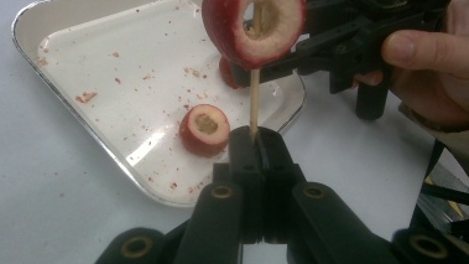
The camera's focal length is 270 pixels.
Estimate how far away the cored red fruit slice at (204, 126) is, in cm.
16.2
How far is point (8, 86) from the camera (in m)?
0.14
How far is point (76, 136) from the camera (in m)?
0.14
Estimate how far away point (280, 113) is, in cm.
20.7
